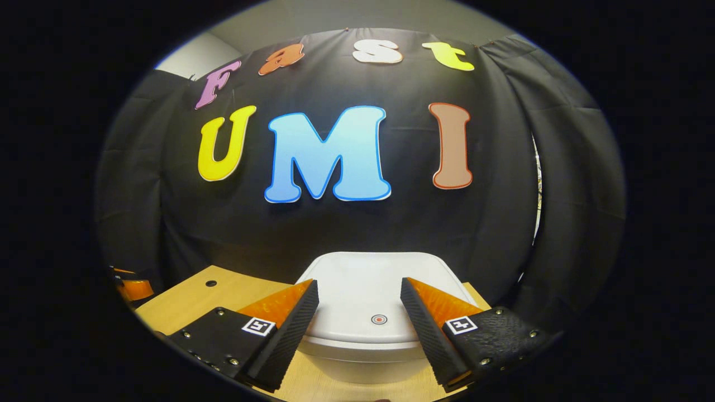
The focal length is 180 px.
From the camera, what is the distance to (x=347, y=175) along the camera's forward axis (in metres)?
0.435

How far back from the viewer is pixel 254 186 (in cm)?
47.5

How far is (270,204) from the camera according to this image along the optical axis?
0.479 metres

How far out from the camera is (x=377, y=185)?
0.433 m

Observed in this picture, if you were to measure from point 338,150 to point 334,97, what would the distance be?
0.201m

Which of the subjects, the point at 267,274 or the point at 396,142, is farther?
the point at 267,274

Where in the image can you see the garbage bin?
(366, 362)

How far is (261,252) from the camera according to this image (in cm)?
52.2

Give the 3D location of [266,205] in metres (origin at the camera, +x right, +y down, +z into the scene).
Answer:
(-0.272, -0.005, 0.482)

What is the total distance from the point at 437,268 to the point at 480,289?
499mm

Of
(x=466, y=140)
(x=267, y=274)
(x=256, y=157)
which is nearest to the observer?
(x=466, y=140)

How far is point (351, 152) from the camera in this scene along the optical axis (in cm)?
42.7

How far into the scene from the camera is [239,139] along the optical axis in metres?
0.450

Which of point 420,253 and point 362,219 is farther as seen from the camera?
point 362,219

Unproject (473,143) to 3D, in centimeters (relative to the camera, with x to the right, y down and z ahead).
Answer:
(34.4, -21.7, 41.7)

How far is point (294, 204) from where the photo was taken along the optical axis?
471 mm

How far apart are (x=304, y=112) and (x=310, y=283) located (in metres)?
0.502
